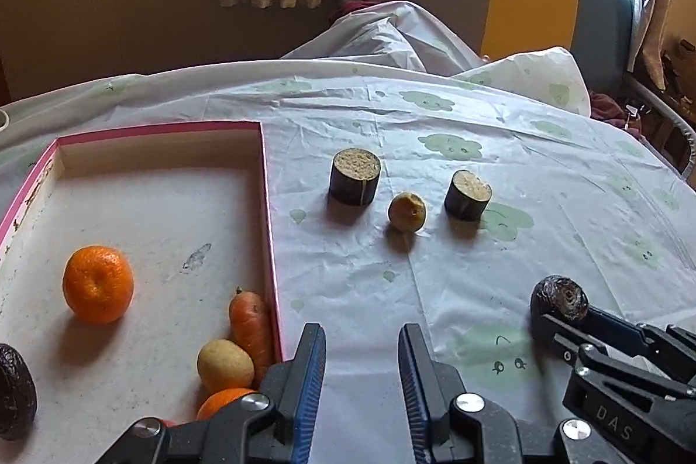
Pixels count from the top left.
Q: is the small yellow-brown fruit at 406,211 too wide for a gripper opening of 5.2 centimeters? Return JSON.
A: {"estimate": false}
Q: From the viewpoint of the camera, is the small yellow-brown fruit at 406,211 to the right or left of the pale yellow fruit at 224,367? Return JSON.
A: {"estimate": "right"}
Q: Which direction, right or left, gets the small yellow-brown fruit at 406,211 over to the round orange at 97,274? Return JSON.
A: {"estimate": "left"}
